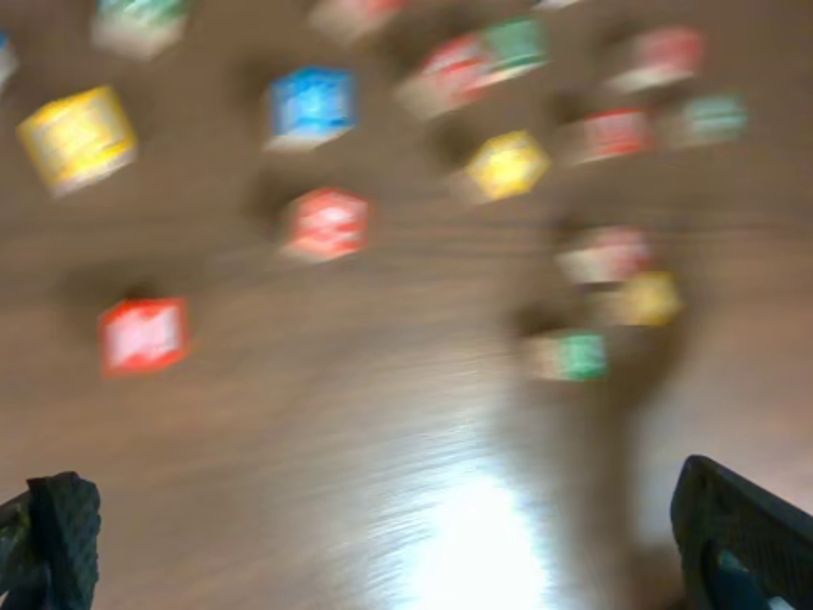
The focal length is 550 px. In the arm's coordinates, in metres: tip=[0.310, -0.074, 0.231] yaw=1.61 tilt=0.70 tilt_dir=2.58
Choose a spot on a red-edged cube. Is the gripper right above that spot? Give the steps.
Red-edged cube: pixel (143, 324)
Going straight down, the gripper lands at: (182, 405)
Offset right in the image ≈ -0.023 m
Offset up in the image ≈ 0.044 m
Image right, in the arm's axes = (cos(yaw), sin(yaw)) = (cos(1.61), sin(1.61)) = (-0.039, 0.999)
Image up, in the arm's axes = (-sin(yaw), cos(yaw)) = (-0.999, -0.039)
Move = offset right * image right + offset up * image up = -0.023 * (-0.039, 0.999) + 0.044 * (-0.999, -0.039) = (-0.043, -0.025) m
New position = tip + move = (0.310, -0.074) + (-0.043, -0.025) = (0.267, -0.099) m
Length of the move = sqrt((-0.043)^2 + (-0.025)^2) = 0.050 m
Lined up (within 0.02 m)? 0.050 >= 0.02, so no
